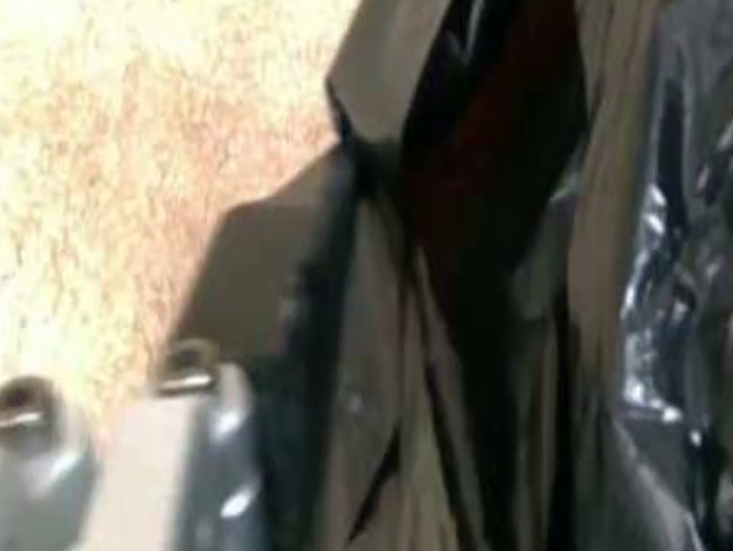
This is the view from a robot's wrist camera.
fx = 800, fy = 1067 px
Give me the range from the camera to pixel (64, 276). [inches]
12.0 inches.
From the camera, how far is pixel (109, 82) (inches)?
11.5 inches.
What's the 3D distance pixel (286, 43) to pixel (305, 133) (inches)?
1.1 inches.
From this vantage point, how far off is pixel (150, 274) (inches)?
12.1 inches.
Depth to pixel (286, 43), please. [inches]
11.7 inches.
